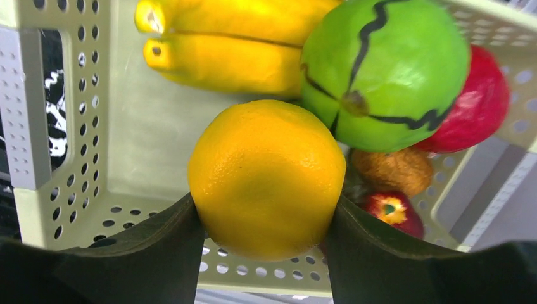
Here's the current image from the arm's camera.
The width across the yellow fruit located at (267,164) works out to 6 cm.
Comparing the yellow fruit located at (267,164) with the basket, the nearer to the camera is the yellow fruit.
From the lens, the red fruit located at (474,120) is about 16 cm away.
